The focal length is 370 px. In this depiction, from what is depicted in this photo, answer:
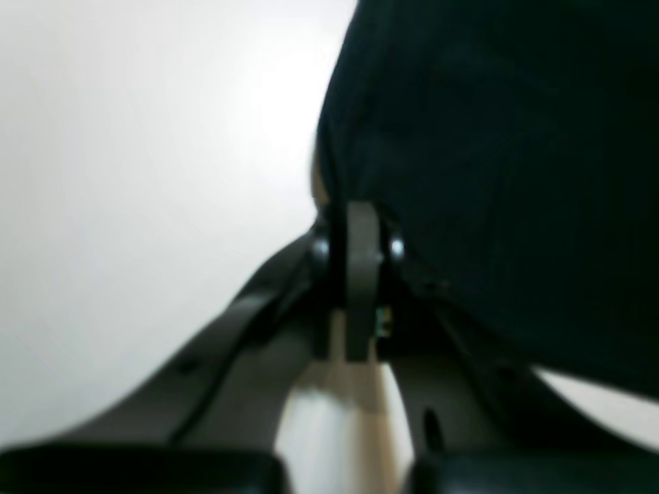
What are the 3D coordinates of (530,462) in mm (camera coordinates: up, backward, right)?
(-24, -39, 22)

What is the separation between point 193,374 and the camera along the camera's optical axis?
6.0 cm

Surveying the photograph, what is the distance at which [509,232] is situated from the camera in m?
0.17

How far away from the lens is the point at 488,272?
163 mm

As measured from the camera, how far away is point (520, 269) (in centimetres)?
16.4

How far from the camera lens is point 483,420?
0.06m

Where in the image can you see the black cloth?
(552, 171)

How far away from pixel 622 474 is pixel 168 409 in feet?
0.19

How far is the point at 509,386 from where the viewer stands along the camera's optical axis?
0.06m

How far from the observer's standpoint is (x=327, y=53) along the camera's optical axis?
182 mm

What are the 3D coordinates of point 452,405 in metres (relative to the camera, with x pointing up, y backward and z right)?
(-0.029, -0.067, 0.023)

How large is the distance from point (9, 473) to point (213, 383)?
0.02 m

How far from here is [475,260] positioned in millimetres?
162
